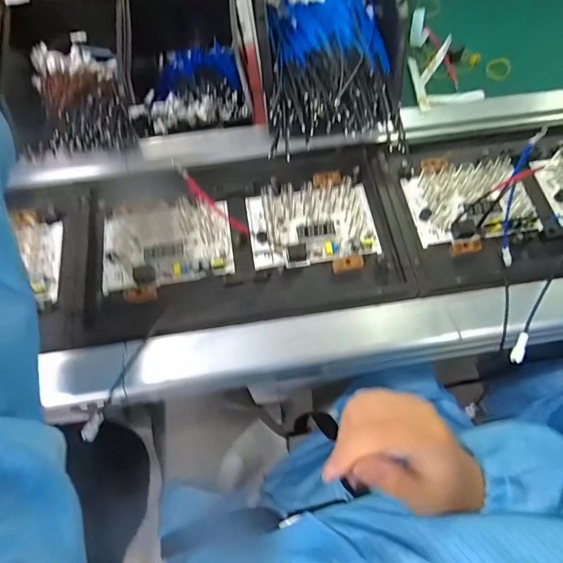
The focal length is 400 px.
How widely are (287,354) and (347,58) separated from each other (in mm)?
359

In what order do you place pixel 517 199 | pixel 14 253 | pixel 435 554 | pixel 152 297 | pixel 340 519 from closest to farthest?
pixel 435 554 < pixel 14 253 < pixel 340 519 < pixel 152 297 < pixel 517 199

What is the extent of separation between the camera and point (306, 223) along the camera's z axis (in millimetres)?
436

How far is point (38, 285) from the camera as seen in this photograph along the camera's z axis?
0.401 m

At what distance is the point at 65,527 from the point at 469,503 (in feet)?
0.809

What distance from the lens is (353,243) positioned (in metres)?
0.419

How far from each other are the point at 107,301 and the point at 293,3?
0.404 metres

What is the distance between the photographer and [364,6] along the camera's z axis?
0.462m

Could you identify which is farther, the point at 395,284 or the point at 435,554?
the point at 395,284

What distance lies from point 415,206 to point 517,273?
0.128m

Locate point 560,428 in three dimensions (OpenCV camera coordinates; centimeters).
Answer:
(42.8, 22.5, 60.6)

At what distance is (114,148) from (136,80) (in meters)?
0.215

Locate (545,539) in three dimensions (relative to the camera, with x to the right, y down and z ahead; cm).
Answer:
(14.8, 14.4, 22.1)

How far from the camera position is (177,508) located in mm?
534

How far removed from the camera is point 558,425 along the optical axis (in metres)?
0.609

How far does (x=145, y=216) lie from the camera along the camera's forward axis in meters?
0.440

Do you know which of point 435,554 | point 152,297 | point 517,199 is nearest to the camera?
point 435,554

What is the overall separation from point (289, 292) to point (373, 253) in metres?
0.101

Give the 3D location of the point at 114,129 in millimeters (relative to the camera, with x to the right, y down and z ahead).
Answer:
(-193, -176, 459)

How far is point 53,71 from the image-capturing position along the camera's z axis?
54.6 cm

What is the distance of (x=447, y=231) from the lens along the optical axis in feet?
1.424

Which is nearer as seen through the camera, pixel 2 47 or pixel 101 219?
pixel 101 219
